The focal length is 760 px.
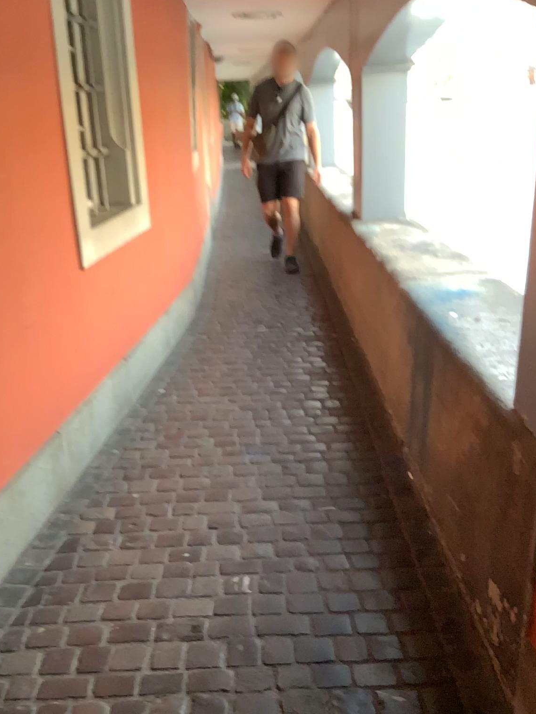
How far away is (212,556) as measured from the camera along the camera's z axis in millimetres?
2365

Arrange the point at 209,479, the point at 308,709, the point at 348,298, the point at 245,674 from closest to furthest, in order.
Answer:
the point at 308,709
the point at 245,674
the point at 209,479
the point at 348,298

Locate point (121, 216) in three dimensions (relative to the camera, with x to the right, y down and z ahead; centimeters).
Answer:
(-68, -65, 354)

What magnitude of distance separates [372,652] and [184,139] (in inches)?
142

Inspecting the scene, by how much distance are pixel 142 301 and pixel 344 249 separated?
131 centimetres

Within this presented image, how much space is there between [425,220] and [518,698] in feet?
9.63

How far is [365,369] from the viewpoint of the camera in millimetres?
3899

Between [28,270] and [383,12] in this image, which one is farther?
[383,12]

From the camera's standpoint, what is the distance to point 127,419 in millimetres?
3426

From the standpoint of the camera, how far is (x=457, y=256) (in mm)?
3480

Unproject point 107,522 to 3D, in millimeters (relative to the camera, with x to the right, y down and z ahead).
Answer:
(-557, 570, 2585)

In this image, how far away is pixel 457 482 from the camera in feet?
7.05

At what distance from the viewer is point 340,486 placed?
9.10 feet

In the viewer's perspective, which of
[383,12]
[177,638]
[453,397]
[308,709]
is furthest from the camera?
[383,12]

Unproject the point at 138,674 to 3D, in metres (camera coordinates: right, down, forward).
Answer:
(-0.33, 0.80, 1.88)

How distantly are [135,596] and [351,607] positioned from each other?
63 centimetres

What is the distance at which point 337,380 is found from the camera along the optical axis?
381 centimetres

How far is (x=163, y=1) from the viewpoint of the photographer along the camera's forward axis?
4154 millimetres

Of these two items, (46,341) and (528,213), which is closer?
(528,213)

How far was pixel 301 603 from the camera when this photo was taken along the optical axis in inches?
83.9

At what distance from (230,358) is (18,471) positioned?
1856 mm

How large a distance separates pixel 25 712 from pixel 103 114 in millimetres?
2554

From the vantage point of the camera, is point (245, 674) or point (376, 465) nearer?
point (245, 674)
